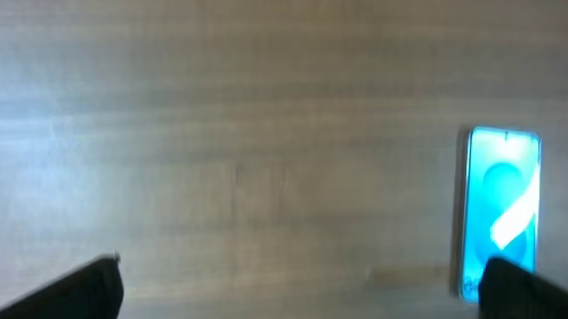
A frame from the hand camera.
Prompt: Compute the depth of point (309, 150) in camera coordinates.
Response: I'd estimate 29.5 centimetres.

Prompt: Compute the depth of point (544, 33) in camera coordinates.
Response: I'd estimate 32.9 centimetres.

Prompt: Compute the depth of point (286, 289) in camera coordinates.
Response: I'd estimate 28.8 centimetres.

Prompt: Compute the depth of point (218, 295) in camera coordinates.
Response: I'd estimate 28.1 centimetres.

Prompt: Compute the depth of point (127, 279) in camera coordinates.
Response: I'd estimate 27.4 centimetres.

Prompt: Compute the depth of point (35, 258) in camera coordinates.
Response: I'd estimate 26.7 centimetres.

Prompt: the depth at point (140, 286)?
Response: The camera is 27.5 centimetres from point (140, 286).

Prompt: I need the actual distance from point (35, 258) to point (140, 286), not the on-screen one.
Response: About 7.4 centimetres apart.

